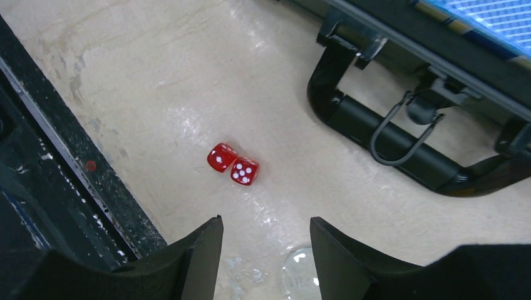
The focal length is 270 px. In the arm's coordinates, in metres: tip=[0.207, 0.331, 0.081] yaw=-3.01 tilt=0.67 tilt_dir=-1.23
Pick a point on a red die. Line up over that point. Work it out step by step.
Red die: at (221, 156)
Where the gripper would land: (281, 191)
Gap right in the picture ≈ -0.044 m
Gap up in the picture ≈ 0.029 m
Picture right, in the arm's axes = (cos(yaw), sin(yaw)) = (cos(-3.01), sin(-3.01)) = (-0.991, -0.131)
Picture up, in the arm's axes = (-sin(yaw), cos(yaw)) = (0.131, -0.991)
Move = gap right × picture right + gap up × picture up = -0.044 × (-0.991, -0.131) + 0.029 × (0.131, -0.991) = (0.047, -0.023) m
New position = tip + move = (0.207, 0.331) + (0.047, -0.023) = (0.254, 0.308) m
Distance to move = √(0.047² + (-0.023)²) = 0.052 m
Lined up to begin with (within 0.02 m)? 0.052 ≥ 0.02, so no
